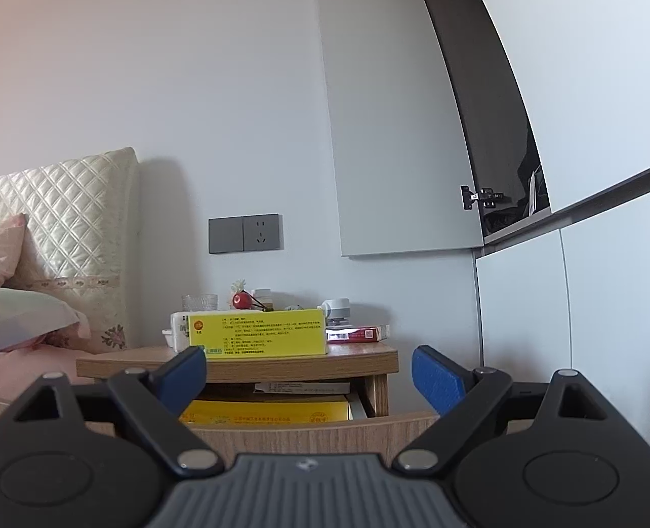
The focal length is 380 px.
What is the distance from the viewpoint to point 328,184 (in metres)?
0.915

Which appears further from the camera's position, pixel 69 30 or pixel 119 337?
pixel 69 30

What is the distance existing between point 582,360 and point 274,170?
78.8cm

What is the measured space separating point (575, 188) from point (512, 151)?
0.504 metres

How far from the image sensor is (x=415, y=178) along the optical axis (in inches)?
35.19

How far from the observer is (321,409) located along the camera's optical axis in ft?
1.506

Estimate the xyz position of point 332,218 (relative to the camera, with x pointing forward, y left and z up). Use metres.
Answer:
(0.905, -0.019, 0.110)

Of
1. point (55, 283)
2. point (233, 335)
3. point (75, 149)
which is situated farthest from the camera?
point (75, 149)

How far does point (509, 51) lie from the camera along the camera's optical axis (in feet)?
1.840

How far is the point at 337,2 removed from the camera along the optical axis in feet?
3.158

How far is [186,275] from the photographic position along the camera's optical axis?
0.875 m

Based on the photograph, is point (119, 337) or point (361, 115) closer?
point (119, 337)

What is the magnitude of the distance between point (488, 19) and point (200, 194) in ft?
3.469

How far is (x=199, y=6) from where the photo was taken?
97.9 cm

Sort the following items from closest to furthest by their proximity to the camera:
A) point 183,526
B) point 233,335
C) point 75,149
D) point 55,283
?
point 183,526 → point 233,335 → point 55,283 → point 75,149

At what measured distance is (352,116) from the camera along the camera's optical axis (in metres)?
0.914

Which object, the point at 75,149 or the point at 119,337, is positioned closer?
the point at 119,337

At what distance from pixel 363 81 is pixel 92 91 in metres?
0.836

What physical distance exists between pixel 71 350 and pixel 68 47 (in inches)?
43.23

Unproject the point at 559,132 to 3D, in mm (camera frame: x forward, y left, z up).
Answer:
(475, -364, 200)

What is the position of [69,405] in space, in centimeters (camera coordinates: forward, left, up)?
(6.5, 5.6, -3.2)

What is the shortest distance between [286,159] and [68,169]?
58.0 cm

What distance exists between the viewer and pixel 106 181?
787 mm
